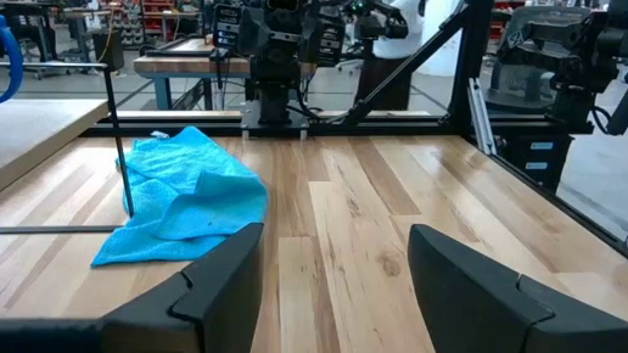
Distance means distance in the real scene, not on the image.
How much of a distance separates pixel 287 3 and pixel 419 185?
1.027ft

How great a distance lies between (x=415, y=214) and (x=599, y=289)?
0.632 ft

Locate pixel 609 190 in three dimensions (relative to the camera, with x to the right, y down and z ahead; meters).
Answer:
(1.893, 0.089, 2.533)

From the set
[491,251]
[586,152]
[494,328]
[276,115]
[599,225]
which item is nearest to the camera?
[494,328]

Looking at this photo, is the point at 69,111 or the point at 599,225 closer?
the point at 69,111

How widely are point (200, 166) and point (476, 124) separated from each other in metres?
0.490

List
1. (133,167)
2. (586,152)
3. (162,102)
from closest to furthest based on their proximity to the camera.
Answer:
(133,167) → (162,102) → (586,152)

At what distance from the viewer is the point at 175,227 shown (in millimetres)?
423

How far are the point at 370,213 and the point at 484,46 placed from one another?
17.30 inches

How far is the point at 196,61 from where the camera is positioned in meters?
1.688

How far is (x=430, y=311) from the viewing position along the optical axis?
9.1 cm

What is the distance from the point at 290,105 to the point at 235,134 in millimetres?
118

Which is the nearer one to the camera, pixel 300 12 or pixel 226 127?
pixel 300 12

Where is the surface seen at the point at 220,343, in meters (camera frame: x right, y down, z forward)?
(-0.017, 0.030, 0.070)

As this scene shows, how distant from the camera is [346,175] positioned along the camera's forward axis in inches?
23.14

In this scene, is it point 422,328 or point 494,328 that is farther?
point 422,328

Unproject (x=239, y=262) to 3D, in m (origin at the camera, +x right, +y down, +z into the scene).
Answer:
(-0.015, 0.018, 0.081)

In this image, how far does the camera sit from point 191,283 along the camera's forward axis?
0.071m

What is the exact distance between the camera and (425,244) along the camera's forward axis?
9.2cm

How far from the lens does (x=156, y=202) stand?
46.0 centimetres

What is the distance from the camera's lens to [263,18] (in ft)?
1.800

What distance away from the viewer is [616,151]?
3191mm

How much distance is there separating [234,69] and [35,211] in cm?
133.6
